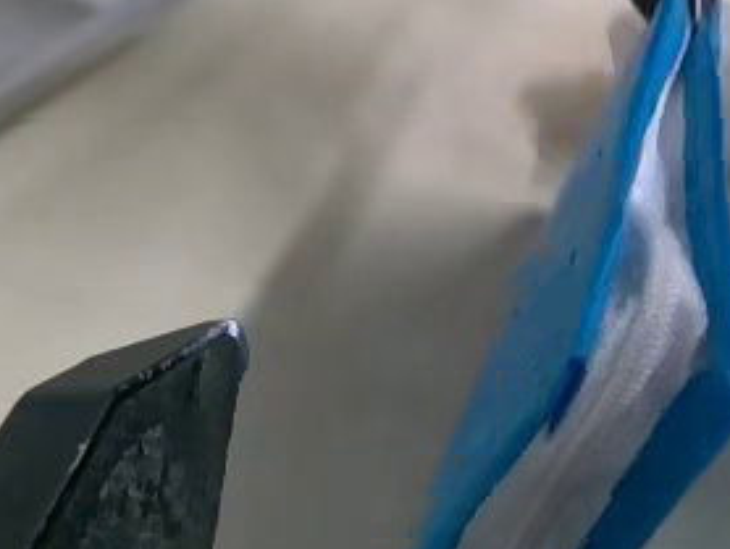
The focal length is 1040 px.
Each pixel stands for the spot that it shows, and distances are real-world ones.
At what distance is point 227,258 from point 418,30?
157 mm

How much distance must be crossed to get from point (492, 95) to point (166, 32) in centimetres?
10.6

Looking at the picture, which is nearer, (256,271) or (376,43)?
(256,271)

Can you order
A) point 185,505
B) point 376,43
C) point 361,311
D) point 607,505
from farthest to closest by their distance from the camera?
point 376,43 > point 361,311 > point 607,505 > point 185,505

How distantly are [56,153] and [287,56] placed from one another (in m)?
0.09

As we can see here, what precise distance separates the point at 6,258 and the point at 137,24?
0.10 meters

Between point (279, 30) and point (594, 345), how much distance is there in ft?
0.83

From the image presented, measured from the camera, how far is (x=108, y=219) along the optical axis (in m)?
0.25

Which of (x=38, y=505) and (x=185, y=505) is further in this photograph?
(x=185, y=505)

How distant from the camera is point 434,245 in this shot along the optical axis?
257mm

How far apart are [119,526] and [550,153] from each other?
0.25 meters

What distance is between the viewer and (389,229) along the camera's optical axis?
26.1 cm

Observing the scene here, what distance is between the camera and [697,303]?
12.5cm

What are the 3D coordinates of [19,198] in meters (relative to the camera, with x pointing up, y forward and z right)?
(0.018, 0.253, -0.080)

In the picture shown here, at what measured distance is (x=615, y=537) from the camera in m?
0.13

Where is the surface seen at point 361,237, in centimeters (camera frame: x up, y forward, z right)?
(0.9, 25.6, 0.0)

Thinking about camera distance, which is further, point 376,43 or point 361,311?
point 376,43

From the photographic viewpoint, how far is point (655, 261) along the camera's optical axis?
0.410 ft

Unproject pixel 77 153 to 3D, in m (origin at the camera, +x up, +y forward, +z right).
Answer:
(0.031, 0.272, -0.072)

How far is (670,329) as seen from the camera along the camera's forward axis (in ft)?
0.40

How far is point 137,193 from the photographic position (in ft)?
0.86

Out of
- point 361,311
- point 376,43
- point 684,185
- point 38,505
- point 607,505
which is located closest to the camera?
point 38,505

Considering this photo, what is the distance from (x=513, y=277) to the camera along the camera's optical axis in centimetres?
25.0
